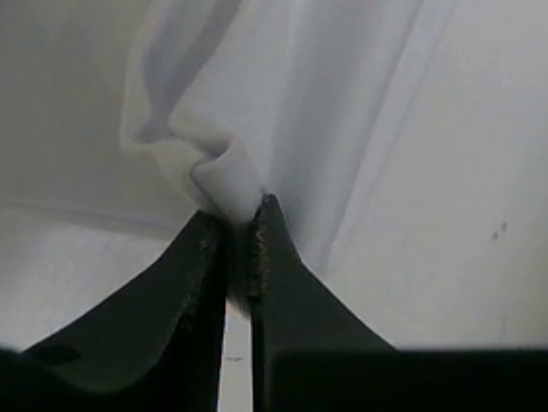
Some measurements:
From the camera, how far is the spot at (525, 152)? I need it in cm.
30.8
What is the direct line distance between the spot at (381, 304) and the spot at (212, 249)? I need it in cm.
18.8
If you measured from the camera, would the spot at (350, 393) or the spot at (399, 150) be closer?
spot at (350, 393)
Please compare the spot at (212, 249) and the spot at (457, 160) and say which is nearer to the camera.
spot at (212, 249)
